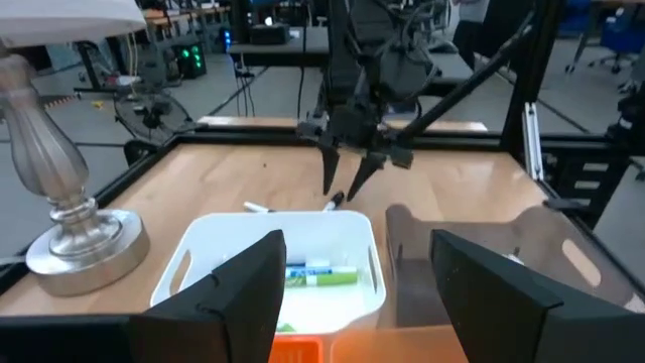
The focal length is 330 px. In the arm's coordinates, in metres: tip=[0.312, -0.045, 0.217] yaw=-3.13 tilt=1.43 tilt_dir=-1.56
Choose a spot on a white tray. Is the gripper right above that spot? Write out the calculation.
White tray: pixel (330, 236)
Where the gripper would land: below the image
Gap right in the image ≈ -0.003 m
Gap up in the image ≈ 0.221 m
Image right, in the arm's axes = (cos(yaw), sin(yaw)) = (cos(-3.13), sin(-3.13)) = (-1.000, -0.012)
Image up, in the arm's axes = (-sin(yaw), cos(yaw)) = (0.012, -1.000)
Move = gap right × image right + gap up × image up = -0.003 × (-1.000, -0.012) + 0.221 × (0.012, -1.000) = (0.006, -0.221) m
New position = tip + move = (0.312, -0.045) + (0.006, -0.221) = (0.318, -0.266) m
Length of the move = √(0.006² + (-0.221)²) = 0.221 m
Lined up (within 0.02 m)? 0.221 ≥ 0.02, so no
